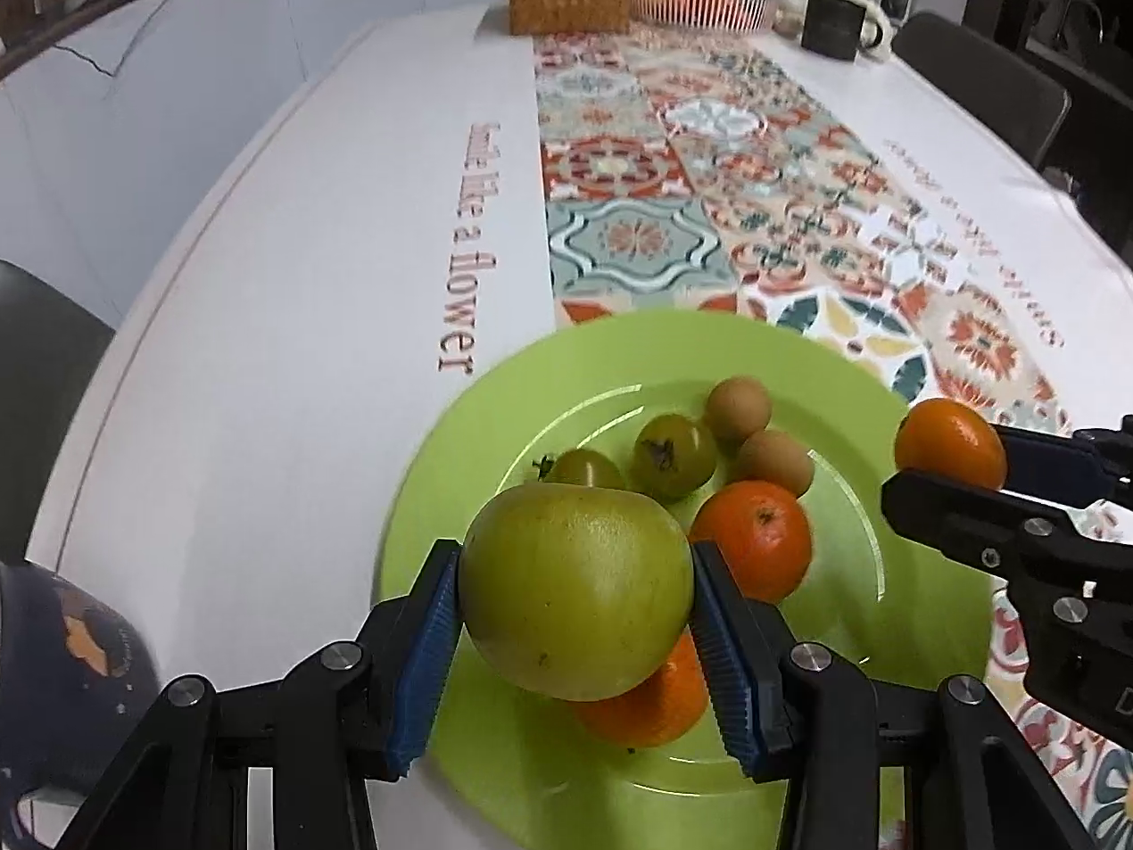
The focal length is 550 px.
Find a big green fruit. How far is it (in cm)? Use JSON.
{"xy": [573, 581], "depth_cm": 9.2}
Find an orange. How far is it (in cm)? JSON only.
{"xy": [756, 525], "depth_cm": 15.3}
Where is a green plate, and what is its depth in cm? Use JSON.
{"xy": [672, 820], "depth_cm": 12.3}
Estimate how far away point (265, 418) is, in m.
0.226
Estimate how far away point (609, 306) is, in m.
0.264
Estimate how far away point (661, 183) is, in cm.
33.8
